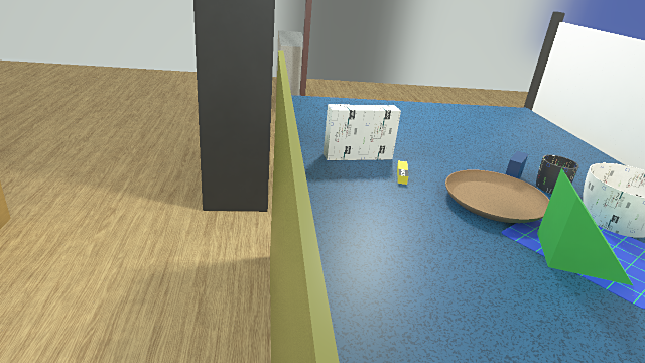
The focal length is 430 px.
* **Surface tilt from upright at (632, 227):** 19°
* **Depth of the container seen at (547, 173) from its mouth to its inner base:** 0.07 m
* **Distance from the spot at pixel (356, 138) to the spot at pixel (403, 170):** 0.15 m
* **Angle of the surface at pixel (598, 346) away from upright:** 90°
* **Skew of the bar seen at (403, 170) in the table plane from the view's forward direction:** 5°
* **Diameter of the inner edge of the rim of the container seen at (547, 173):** 0.08 m
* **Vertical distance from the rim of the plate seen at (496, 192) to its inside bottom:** 0.02 m
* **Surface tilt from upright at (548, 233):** 0°
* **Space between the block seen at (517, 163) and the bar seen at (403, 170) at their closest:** 0.25 m
